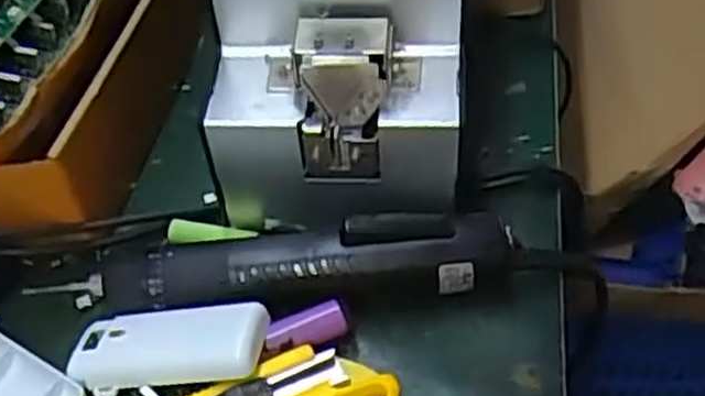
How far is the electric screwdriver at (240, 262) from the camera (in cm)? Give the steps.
Opposite edges: (26, 290), (512, 262)
Actual size across the view ≈ 23.6 cm
Size in the image = √((512 - 26)² + (290 - 262)²) = 487 px
Focal length ≈ 850 px
Distance from the camera = focal length · actual size / size in the image = 850 · 23.6 / 487 = 41.2 cm
